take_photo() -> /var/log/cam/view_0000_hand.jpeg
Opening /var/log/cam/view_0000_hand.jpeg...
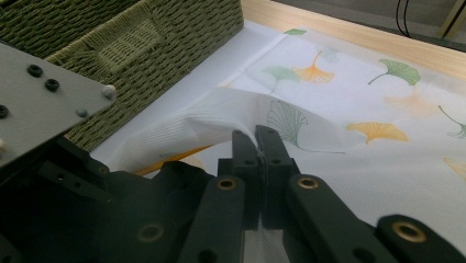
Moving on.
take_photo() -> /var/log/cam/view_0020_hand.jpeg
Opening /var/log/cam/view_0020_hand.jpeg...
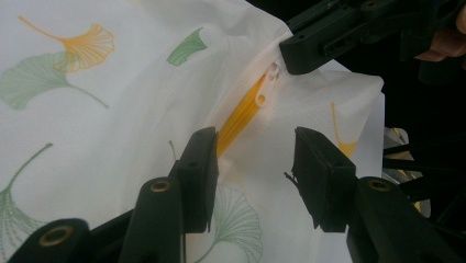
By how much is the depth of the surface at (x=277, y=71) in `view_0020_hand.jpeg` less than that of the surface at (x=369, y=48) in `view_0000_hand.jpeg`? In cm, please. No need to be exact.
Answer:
18cm.
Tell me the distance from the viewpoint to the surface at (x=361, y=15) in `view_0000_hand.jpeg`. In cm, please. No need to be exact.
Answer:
140cm.
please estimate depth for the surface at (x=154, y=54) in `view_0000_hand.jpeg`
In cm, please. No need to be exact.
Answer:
32cm.
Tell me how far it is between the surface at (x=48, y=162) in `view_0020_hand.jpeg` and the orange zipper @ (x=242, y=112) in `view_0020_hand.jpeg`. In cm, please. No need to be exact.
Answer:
11cm.
